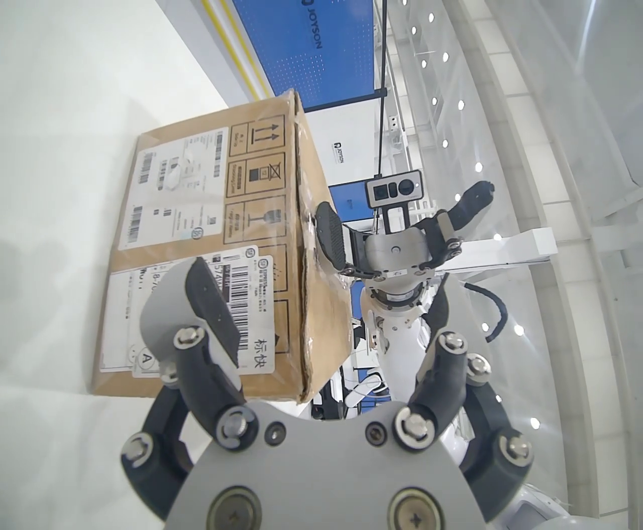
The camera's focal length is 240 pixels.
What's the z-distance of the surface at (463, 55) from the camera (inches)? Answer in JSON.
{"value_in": 285.7}
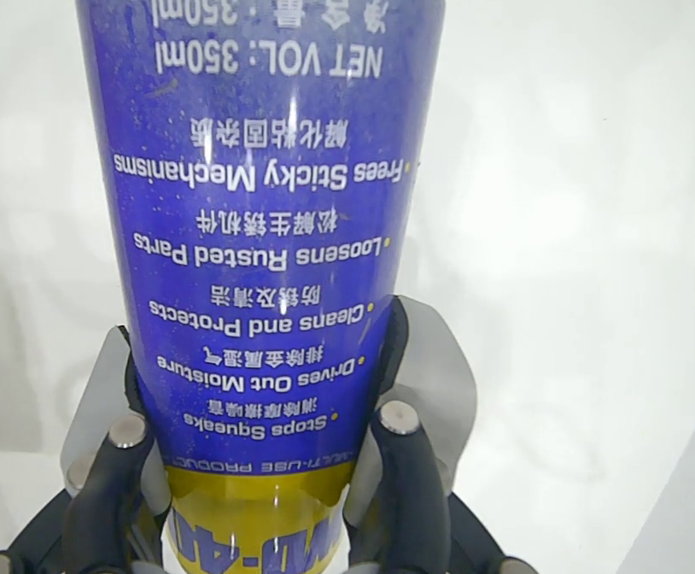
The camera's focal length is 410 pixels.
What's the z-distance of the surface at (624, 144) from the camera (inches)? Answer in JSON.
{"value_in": 5.5}
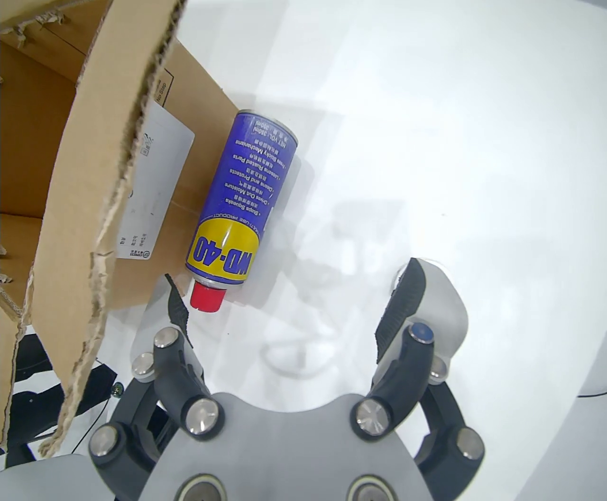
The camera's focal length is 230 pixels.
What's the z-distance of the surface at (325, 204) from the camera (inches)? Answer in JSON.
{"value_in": 9.9}
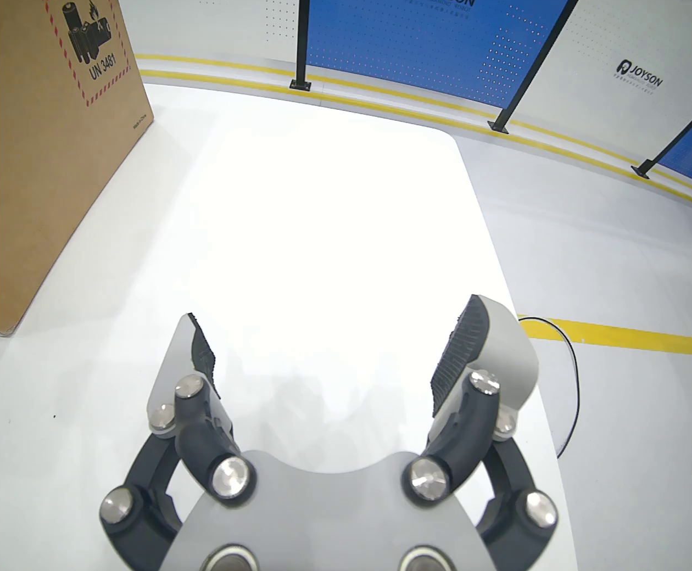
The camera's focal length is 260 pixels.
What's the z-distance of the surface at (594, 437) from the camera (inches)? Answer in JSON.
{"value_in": 31.8}
